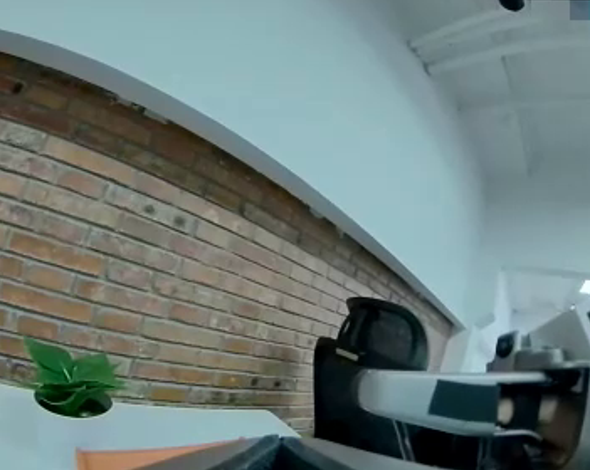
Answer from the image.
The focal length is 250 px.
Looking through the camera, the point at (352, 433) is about 60 cm away.
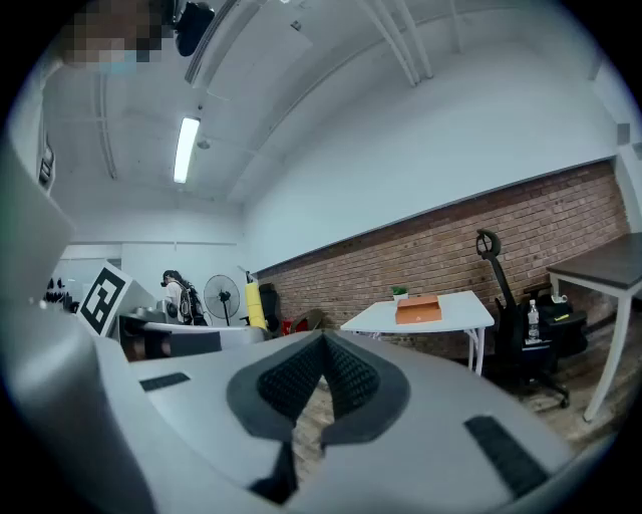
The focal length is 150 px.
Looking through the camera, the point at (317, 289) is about 204 cm away.
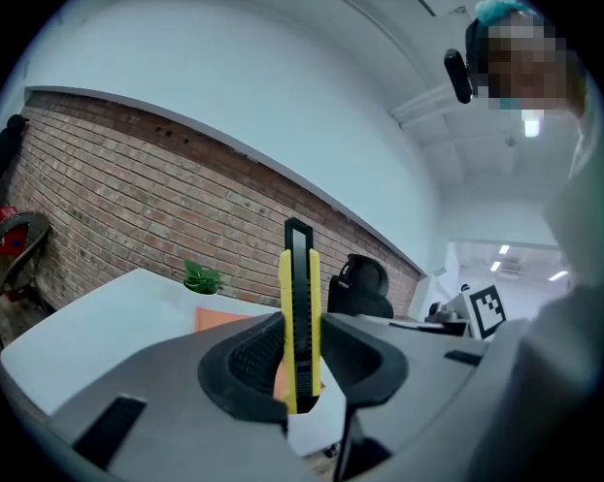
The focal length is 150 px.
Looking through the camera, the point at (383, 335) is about 6 cm away.
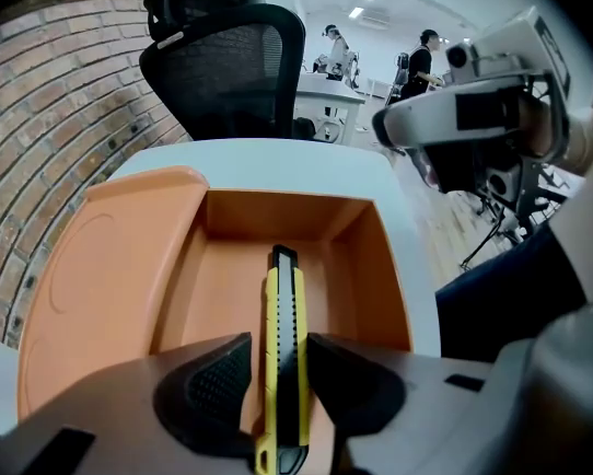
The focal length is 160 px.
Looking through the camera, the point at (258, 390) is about 9 cm away.
